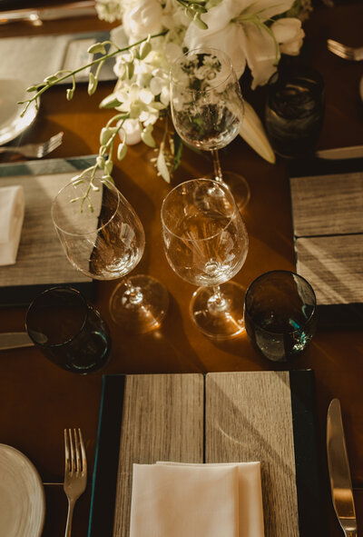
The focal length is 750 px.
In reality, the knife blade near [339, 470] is 2 cm wide.
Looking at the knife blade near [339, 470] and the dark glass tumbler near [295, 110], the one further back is the dark glass tumbler.
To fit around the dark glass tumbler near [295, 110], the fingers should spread 7 cm.
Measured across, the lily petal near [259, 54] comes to 4 cm.
